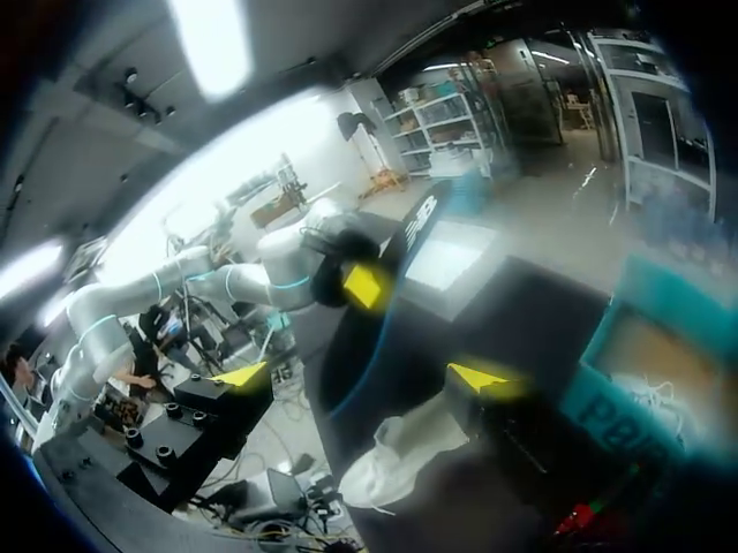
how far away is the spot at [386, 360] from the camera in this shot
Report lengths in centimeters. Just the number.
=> 56.2
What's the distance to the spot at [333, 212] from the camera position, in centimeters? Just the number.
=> 38.1
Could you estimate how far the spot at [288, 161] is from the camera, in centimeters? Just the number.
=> 146.9
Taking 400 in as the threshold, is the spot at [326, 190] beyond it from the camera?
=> No
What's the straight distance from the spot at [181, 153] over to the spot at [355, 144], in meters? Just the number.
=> 3.392
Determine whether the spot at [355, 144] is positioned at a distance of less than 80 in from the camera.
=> No
